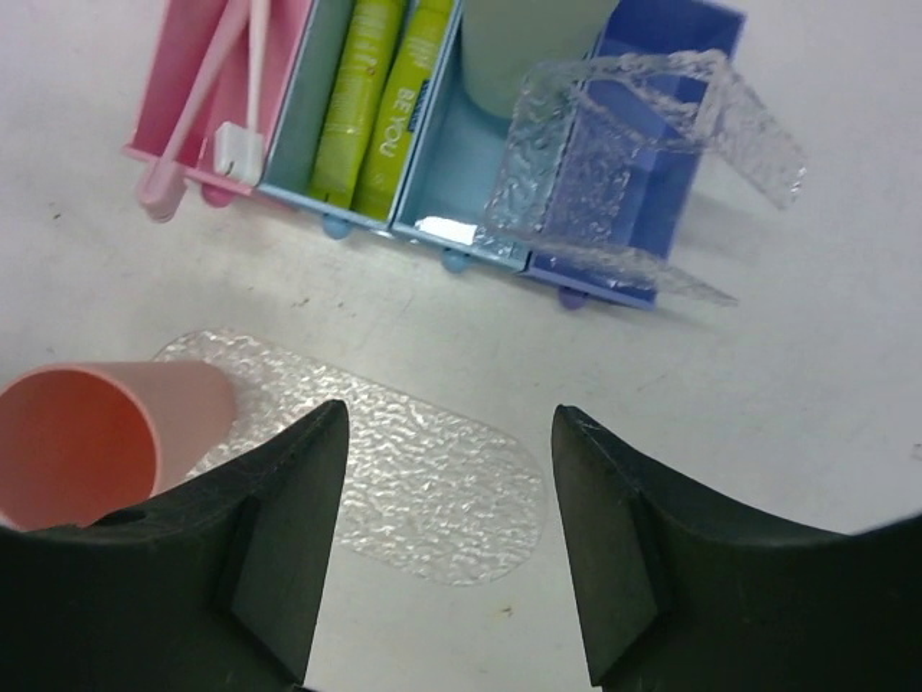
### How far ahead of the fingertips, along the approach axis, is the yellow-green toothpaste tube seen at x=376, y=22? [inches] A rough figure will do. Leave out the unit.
11

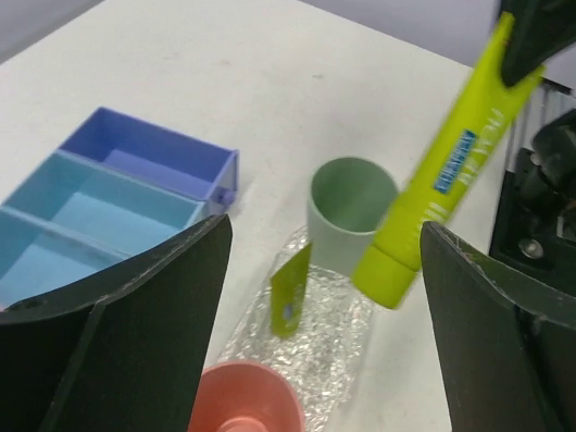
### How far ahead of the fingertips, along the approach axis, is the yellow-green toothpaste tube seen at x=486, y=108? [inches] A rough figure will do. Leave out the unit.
3

